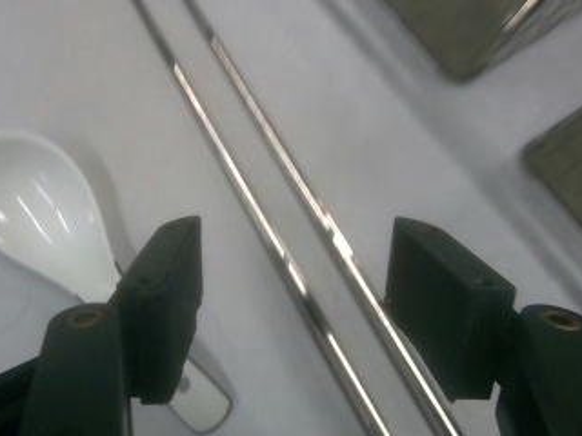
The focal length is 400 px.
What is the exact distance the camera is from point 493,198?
17.7 centimetres

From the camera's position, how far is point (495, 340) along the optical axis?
7.3 centimetres

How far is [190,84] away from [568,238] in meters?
0.177

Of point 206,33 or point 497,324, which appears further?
point 206,33

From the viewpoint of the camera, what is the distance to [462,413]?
0.153 m

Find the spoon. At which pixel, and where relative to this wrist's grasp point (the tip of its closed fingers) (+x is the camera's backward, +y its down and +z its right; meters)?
(31, 208), offset (-0.029, -0.010, -0.098)

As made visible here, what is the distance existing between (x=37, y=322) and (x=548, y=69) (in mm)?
252

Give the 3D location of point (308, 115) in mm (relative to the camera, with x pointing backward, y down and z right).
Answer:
(-179, -46, 7)

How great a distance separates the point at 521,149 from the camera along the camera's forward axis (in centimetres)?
18.5

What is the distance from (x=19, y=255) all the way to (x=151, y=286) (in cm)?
10.4

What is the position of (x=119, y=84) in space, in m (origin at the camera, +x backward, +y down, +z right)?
(-0.174, -0.061, -0.078)

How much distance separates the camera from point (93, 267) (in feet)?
0.462

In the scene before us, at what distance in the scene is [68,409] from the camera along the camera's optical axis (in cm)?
4.6

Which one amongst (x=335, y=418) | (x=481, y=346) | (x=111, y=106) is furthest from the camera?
(x=111, y=106)

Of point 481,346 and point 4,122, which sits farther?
point 4,122

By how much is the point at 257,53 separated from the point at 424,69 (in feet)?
0.259

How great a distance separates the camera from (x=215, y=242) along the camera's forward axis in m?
0.160

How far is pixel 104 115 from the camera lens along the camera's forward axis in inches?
6.66
